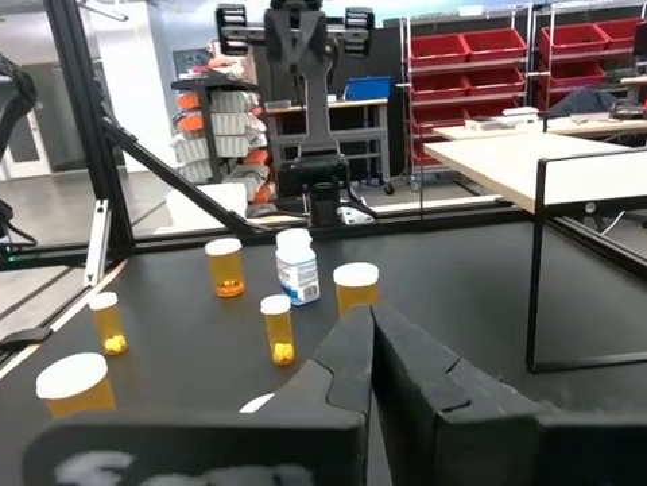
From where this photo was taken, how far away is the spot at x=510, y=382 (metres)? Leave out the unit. 0.364
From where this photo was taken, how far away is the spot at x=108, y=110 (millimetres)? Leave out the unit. 701
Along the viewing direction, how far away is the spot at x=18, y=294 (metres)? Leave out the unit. 2.798
